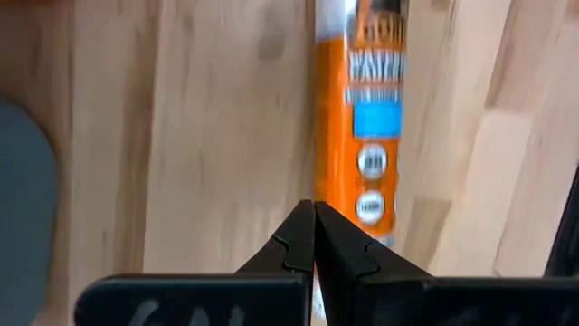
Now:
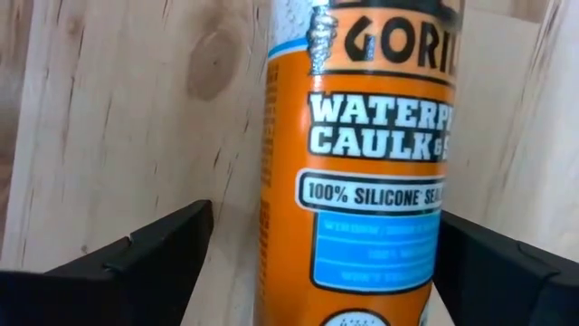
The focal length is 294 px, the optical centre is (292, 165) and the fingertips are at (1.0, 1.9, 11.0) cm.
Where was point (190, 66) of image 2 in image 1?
[261, 41]
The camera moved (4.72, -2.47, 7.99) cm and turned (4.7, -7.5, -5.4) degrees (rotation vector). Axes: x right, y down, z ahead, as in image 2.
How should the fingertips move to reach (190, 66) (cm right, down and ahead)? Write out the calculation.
Match in image 1: (261, 41)
Lens distortion: small
Corrected for the turn = (261, 41) rotated by (-4.7, 7.5, 5.4) degrees = (310, 68)
Disparity in x = 310 - 190 = 120 px
Pixels from centre = 310 - 292 = 18 px
Depth = (focal length * move right - pixels from centre * move ahead) / disparity = (294 * 4.72 - 18 * 7.99) / 120 = (1387.68 - 143.82) / 120 = 1243.86 / 120 = 10.4 cm
Right of the camera = (x - centre x) * depth / focal length = (190 - 292) * 10.4 / 294 = -3.6 cm
Down from the camera = (y - centre y) * depth / focal length = (66 - 165) * 10.4 / 294 = -3.5 cm
Offset = (right, down, depth) - fingertips = (-3.6, -3.5, 10.4) - (1.0, 1.9, 11.0) = (-4.6, -5.4, -0.6) cm
Between the fingers? no
